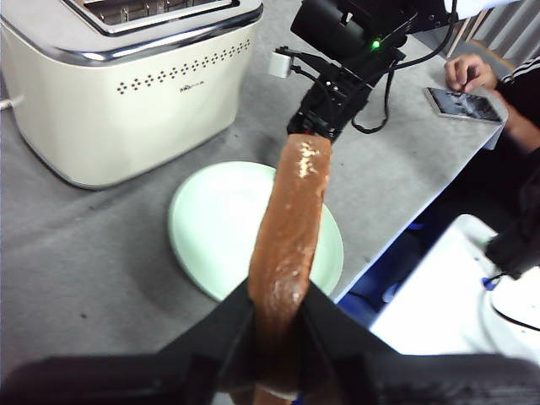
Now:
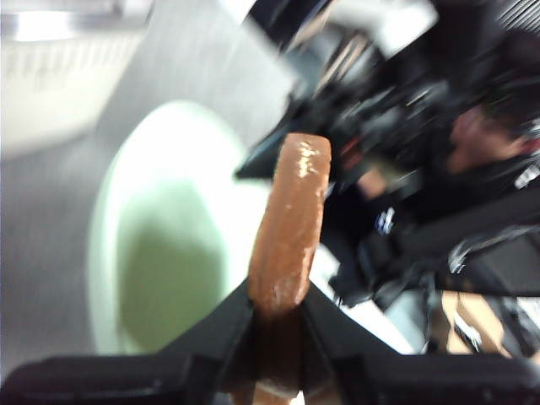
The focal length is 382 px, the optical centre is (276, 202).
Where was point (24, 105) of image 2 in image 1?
[175, 118]
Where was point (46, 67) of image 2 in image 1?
[185, 81]
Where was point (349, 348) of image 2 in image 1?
on the gripper
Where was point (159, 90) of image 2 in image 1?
[280, 88]
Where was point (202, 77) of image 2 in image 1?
hidden
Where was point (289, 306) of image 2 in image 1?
moved
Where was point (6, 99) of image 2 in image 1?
[161, 115]
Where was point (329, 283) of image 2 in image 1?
[486, 248]
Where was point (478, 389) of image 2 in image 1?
on the gripper
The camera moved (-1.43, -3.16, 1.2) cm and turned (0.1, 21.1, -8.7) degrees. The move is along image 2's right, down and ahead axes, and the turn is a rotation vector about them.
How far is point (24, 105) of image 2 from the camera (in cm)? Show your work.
Same point in image 1: (175, 118)
Lens distortion: small
Without the rotation = (175, 118) rotated by (-0.1, -21.1, 8.7) degrees = (18, 74)
Disparity in y = 74 - 105 = -31 px
Pixels from centre = 74 - 202 = -128 px
Depth = (focal length * move down - pixels from centre * move ahead) / disparity = (382 * (-3.16) - (-128) * 1.2) / (-31) = (-1207.12 - (-153.6)) / (-31) = -1053.52 / (-31) = 34.0 cm
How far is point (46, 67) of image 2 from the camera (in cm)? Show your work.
Same point in image 1: (185, 81)
Lens distortion: small
Without the rotation = (185, 81) rotated by (-0.1, -21.1, 8.7) degrees = (39, 35)
Disparity in y = 35 - 67 = -32 px
Pixels from centre = 35 - 202 = -167 px
Depth = (focal length * move down - pixels from centre * move ahead) / disparity = (382 * (-3.16) - (-167) * 1.2) / (-32) = (-1207.12 - (-200.4)) / (-32) = -1006.72 / (-32) = 31.5 cm
